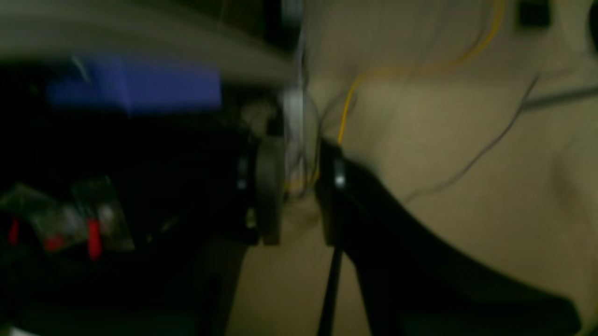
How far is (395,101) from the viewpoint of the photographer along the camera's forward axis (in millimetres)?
644

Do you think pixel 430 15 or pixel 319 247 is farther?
pixel 319 247

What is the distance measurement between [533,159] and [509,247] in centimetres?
24.2

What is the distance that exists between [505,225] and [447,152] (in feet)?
0.829

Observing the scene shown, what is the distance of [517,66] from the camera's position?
1.859ft

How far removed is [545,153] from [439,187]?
0.243 metres

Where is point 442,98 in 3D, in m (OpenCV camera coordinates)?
(0.345, -0.169, 0.619)

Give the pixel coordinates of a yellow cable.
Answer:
[373,74]

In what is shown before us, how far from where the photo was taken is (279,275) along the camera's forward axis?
2.910ft

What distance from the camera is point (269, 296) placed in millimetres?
924

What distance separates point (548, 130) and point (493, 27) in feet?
0.888

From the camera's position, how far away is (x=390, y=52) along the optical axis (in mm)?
616

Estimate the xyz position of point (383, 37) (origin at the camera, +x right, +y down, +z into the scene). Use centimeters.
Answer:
(20.1, -31.3, 61.0)

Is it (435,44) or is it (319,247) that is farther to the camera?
(319,247)

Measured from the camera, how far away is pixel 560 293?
2.240 ft

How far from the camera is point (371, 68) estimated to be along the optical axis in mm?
636

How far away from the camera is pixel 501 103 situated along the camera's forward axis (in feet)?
1.947
